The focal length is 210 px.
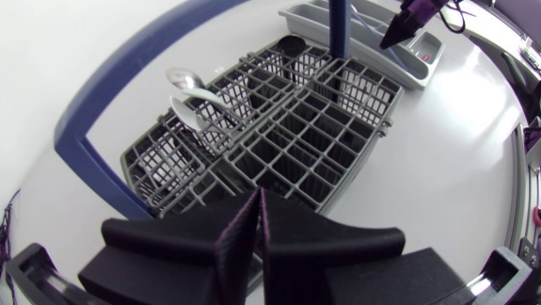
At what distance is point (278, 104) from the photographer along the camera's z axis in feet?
0.51

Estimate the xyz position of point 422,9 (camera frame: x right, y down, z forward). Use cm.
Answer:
(25.7, -23.1, 22.6)

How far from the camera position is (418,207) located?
0.21 metres

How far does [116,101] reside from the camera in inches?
15.44

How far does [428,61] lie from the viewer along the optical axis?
36.1cm

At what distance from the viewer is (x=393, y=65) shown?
11.86 inches

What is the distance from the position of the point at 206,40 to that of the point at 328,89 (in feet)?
1.47

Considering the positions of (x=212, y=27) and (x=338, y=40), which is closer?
(x=338, y=40)

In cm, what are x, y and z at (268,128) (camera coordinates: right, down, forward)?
(-0.1, -1.7, 15.5)

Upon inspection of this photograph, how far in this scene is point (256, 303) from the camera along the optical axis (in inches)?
7.20

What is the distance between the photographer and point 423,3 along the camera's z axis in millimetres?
217

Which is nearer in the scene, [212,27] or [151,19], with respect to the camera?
[151,19]

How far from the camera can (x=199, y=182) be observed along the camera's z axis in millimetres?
129

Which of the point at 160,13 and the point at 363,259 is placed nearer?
the point at 363,259

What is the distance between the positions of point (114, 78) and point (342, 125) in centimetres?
13.8

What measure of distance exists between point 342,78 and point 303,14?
388 millimetres

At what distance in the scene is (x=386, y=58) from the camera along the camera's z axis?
30.8 cm

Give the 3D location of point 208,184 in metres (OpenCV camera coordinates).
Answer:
(-0.040, 0.021, 0.133)

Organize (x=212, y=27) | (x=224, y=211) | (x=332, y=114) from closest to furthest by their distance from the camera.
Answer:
(x=224, y=211) → (x=332, y=114) → (x=212, y=27)

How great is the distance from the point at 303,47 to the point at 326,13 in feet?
1.06

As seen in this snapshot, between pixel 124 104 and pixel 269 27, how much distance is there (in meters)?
0.40

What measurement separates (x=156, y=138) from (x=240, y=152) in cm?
7.7

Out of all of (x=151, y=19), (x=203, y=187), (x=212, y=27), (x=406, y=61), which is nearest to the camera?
(x=203, y=187)
